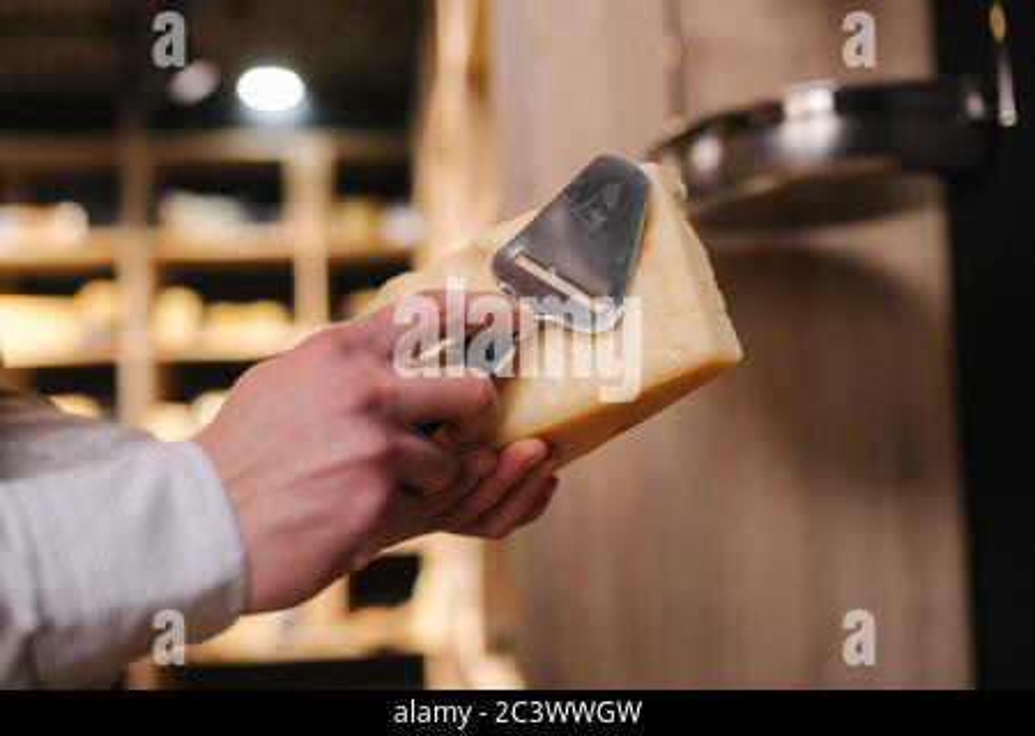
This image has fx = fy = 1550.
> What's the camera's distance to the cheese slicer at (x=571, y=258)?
0.703 m
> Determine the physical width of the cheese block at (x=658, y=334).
0.107 m
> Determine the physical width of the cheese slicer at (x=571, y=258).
0.057 m
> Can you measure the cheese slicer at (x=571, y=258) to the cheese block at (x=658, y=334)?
0.052 m
